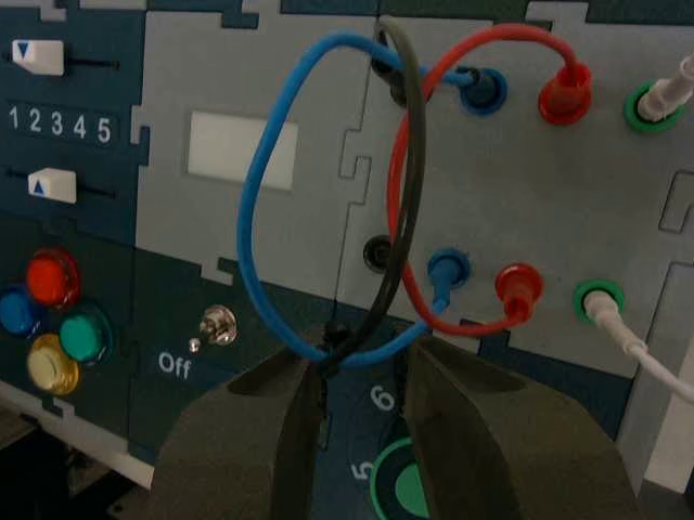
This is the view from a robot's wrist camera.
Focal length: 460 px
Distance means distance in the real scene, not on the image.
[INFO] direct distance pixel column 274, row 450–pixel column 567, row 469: 4.4 centimeters.
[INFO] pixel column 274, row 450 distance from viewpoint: 7.0 centimeters.
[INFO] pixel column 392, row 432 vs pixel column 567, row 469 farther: Pixel column 392, row 432.
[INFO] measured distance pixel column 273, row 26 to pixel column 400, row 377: 13.5 centimeters.
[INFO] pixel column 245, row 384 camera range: 9.2 centimeters.
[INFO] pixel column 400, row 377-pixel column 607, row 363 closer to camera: Pixel column 607, row 363.
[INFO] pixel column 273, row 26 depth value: 16.5 centimeters.
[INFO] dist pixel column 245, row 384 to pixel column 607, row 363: 11.3 centimeters.
